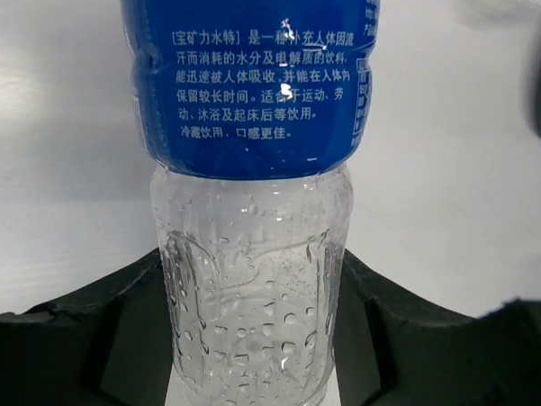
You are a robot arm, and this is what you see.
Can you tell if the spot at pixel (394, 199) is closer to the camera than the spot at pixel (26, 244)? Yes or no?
no

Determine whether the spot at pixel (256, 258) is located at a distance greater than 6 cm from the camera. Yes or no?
yes

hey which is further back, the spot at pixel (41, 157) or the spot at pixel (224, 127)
the spot at pixel (41, 157)

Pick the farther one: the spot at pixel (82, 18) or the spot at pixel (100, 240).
the spot at pixel (100, 240)

